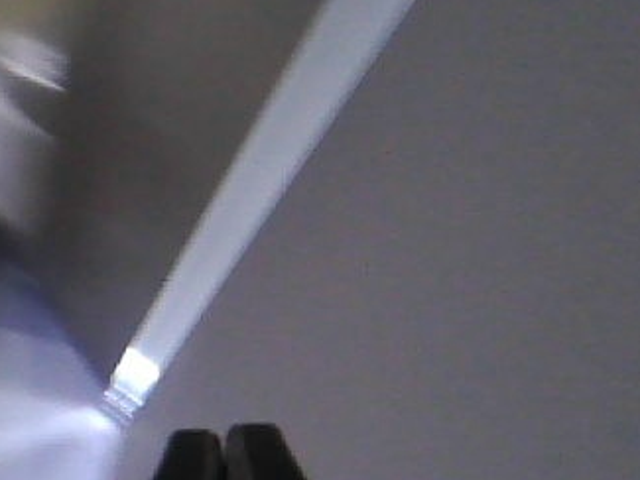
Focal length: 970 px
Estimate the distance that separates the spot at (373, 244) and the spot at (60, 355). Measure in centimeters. 73.4
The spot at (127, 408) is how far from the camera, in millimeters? 1124
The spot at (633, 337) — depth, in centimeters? 40.1
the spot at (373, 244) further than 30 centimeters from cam yes
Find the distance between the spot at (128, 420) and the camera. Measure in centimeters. 110.7
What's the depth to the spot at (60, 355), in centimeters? 117.4
